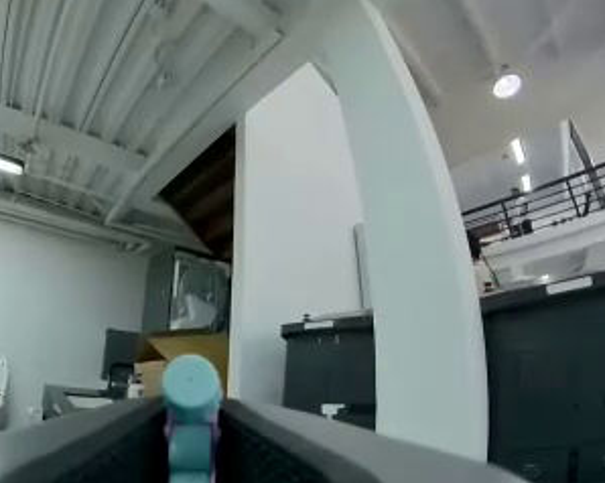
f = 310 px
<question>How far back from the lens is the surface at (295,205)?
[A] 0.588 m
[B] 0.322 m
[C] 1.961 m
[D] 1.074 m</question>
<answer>[C] 1.961 m</answer>
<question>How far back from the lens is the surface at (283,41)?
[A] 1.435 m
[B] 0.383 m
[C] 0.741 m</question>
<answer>[A] 1.435 m</answer>
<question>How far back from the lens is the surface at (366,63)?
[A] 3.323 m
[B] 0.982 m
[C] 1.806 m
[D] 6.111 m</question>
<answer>[B] 0.982 m</answer>
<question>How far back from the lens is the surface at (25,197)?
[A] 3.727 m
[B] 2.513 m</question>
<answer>[B] 2.513 m</answer>
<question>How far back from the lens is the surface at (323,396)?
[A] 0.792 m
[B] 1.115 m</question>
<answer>[B] 1.115 m</answer>
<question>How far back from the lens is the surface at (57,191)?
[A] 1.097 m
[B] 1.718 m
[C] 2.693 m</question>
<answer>[C] 2.693 m</answer>
